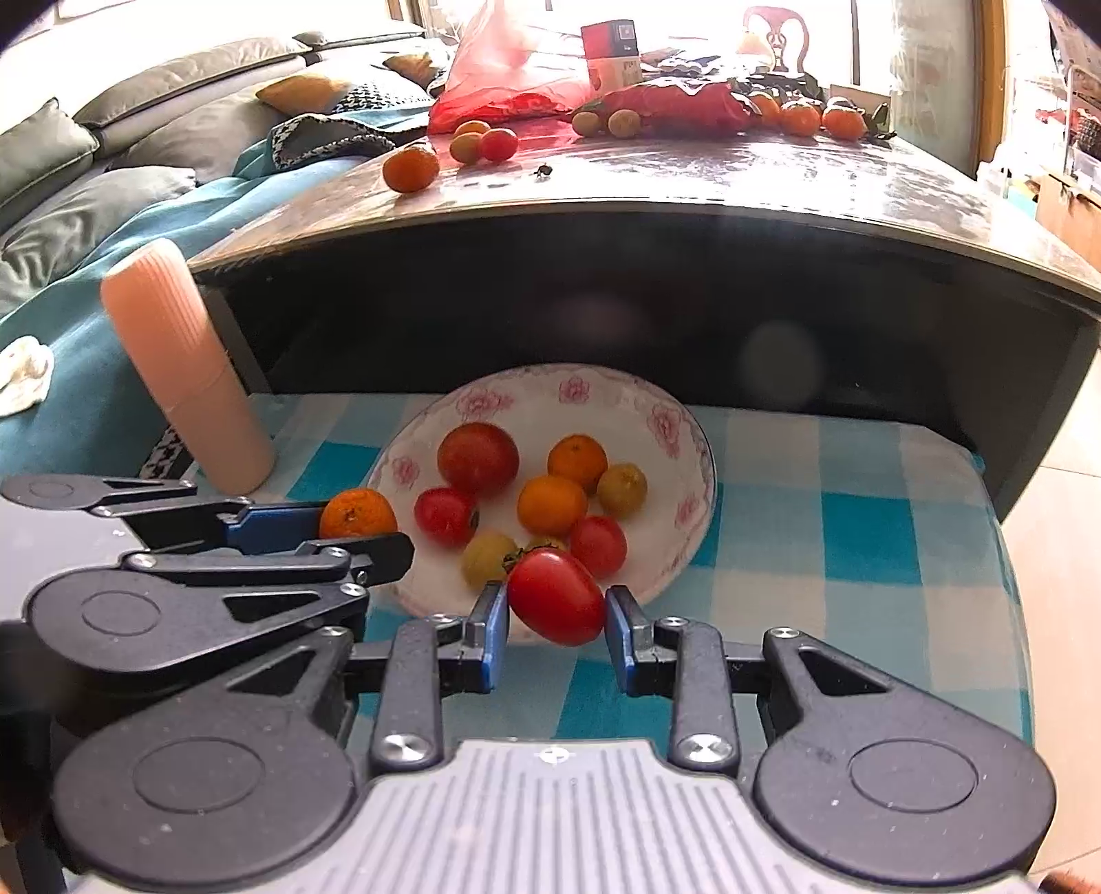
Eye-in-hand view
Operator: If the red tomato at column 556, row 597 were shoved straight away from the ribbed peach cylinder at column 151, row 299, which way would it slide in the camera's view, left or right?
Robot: right
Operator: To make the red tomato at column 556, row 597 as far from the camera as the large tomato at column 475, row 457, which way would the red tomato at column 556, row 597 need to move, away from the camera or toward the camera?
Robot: away from the camera
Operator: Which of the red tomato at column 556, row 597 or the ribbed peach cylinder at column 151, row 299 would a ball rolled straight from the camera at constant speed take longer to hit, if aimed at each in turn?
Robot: the ribbed peach cylinder
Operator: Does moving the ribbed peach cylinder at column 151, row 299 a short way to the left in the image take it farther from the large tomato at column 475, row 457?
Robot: yes
